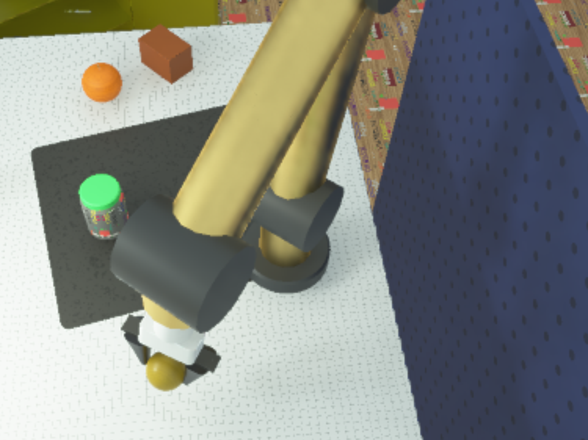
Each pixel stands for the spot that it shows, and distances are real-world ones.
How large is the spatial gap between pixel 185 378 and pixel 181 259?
26.0 cm

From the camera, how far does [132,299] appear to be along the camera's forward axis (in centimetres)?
112.1

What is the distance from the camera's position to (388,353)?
109.8cm

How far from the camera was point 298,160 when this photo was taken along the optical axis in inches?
37.53

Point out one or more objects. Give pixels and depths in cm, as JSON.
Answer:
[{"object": "jar", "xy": [104, 205], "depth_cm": 110.2}, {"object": "box", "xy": [165, 54], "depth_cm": 134.1}, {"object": "ball", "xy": [165, 371], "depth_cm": 93.1}]

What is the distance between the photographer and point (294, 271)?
1.126 m

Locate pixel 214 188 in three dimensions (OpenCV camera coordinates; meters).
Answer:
(-0.082, -0.032, 0.747)

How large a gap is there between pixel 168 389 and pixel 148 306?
0.613 feet

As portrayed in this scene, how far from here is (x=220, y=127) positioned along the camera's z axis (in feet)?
2.509

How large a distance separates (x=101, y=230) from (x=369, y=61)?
5.463ft

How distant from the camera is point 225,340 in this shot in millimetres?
1093

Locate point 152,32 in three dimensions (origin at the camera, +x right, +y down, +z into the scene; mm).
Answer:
(-268, -357, 1373)

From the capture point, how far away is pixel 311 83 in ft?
2.519

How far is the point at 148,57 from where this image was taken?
1.379 metres
